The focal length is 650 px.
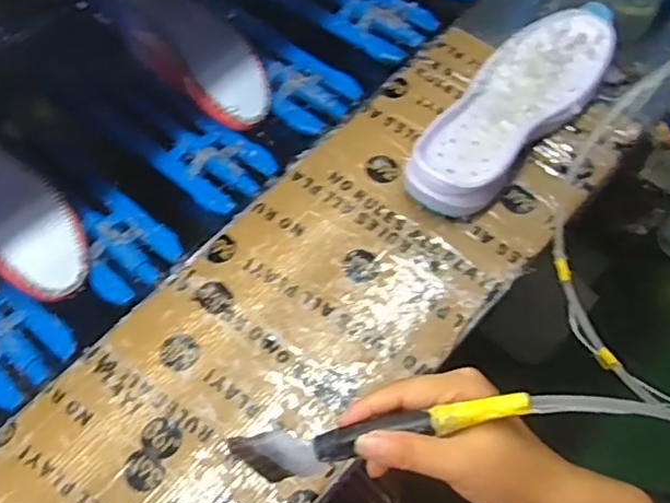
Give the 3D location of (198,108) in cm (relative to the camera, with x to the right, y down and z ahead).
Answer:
(-15.9, -16.5, 74.0)

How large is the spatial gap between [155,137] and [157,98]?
0.177ft

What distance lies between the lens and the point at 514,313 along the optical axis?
138.1 cm

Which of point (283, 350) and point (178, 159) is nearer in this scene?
point (283, 350)

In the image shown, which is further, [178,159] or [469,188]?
[178,159]

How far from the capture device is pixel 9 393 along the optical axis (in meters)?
0.593

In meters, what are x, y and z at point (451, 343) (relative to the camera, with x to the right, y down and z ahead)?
(0.102, 0.082, 0.578)

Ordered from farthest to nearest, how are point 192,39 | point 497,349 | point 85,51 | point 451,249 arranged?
point 497,349 → point 85,51 → point 192,39 → point 451,249

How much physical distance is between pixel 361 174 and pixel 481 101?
0.148 m

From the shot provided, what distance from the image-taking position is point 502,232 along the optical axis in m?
0.629

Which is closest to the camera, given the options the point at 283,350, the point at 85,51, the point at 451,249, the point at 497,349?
the point at 283,350

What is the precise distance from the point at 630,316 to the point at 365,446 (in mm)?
1012

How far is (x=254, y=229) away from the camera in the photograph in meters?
0.621

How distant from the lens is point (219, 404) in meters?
0.540

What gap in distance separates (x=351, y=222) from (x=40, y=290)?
30.9 cm

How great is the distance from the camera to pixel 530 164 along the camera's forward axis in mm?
675

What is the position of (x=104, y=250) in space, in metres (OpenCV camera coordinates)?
(-0.239, 0.000, 0.649)

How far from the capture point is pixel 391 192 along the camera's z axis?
647mm

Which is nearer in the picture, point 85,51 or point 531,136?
point 531,136

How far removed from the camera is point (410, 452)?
13.51 inches

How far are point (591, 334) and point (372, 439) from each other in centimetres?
31.8

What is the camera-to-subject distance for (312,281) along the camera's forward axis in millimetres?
601

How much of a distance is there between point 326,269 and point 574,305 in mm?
222
